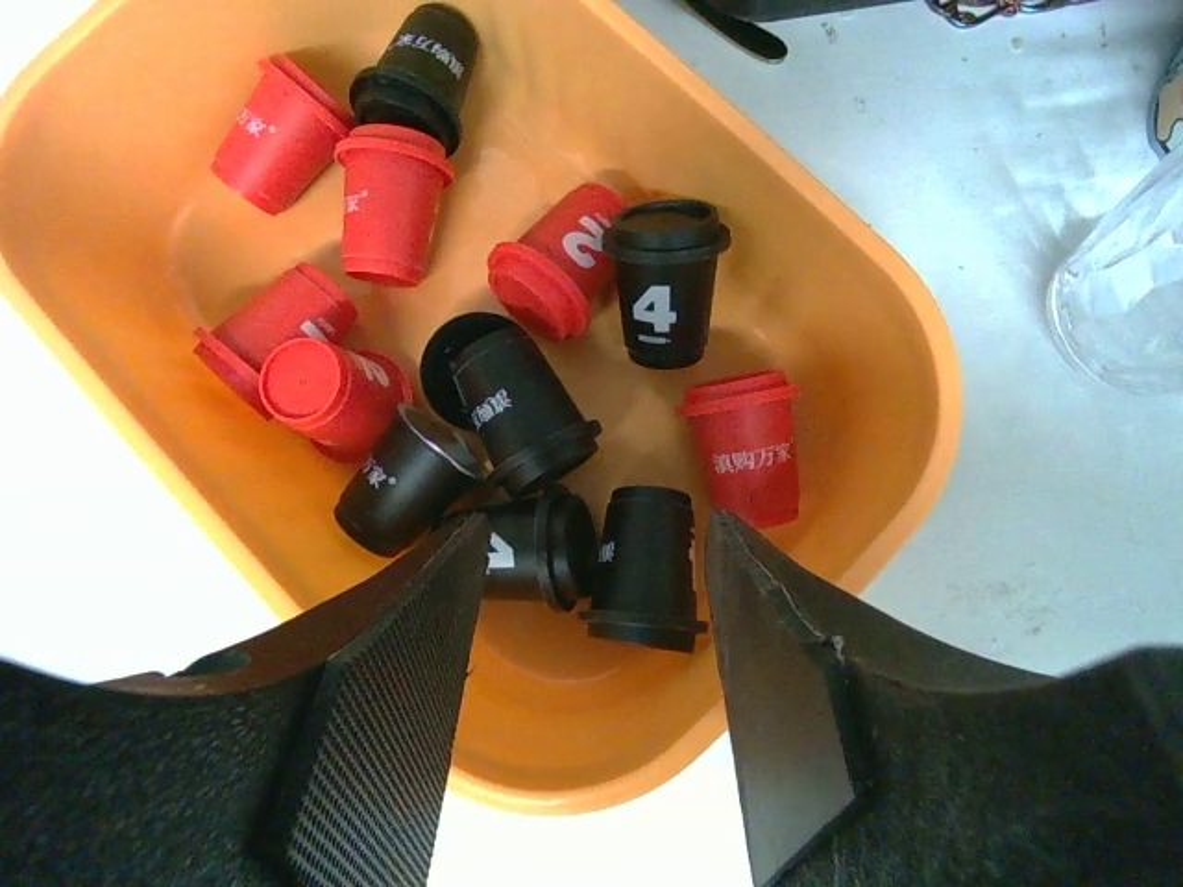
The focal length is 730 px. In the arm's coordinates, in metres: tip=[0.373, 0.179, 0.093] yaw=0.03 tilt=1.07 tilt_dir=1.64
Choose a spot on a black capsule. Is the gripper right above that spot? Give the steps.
Black capsule: pixel (647, 564)
Going straight down, the gripper lands at: (592, 550)
Offset right in the image ≈ 0.015 m
Offset up in the image ≈ -0.004 m
Image right, in the arm's axes = (cos(yaw), sin(yaw)) = (cos(0.03), sin(0.03)) = (1.000, 0.030)
Image up, in the arm's axes = (-sin(yaw), cos(yaw)) = (-0.030, 1.000)
Move = offset right × image right + offset up × image up = 0.015 × (1.000, 0.030) + (-0.004) × (-0.030, 1.000) = (0.015, -0.004) m
Target = tip + move = (0.373, 0.179) + (0.015, -0.004) = (0.388, 0.175) m
Distance to move = √(0.015² + (-0.004)²) = 0.016 m
Lined up (within 0.02 m)? 0.016 < 0.02, so yes
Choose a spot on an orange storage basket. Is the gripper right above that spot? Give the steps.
Orange storage basket: pixel (873, 320)
Going straight down, the gripper lands at: (592, 550)
Offset right in the image ≈ 0.074 m
Offset up in the image ≈ 0.057 m
Image right, in the arm's axes = (cos(yaw), sin(yaw)) = (cos(0.03), sin(0.03)) = (1.000, 0.030)
Image up, in the arm's axes = (-sin(yaw), cos(yaw)) = (-0.030, 1.000)
Move = offset right × image right + offset up × image up = 0.074 × (1.000, 0.030) + 0.057 × (-0.030, 1.000) = (0.072, 0.059) m
Target = tip + move = (0.373, 0.179) + (0.072, 0.059) = (0.445, 0.238) m
Distance to move = √(0.072² + 0.059²) = 0.093 m
Lined up (within 0.02 m)? 0.093 ≥ 0.02, so no
